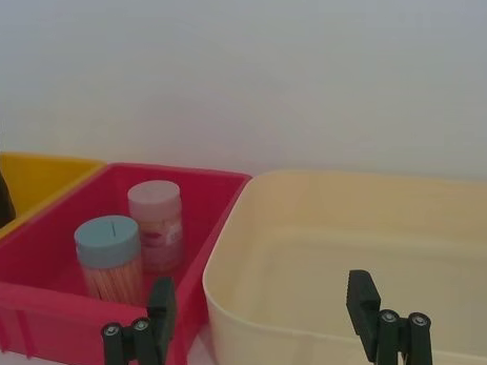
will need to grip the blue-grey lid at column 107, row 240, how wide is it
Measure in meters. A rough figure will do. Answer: About 0.05 m
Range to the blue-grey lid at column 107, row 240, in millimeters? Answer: About 319 mm
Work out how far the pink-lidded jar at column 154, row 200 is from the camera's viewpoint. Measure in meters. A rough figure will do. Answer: About 0.38 m
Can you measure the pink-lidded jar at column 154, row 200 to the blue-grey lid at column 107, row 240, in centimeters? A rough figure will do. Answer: About 7 cm
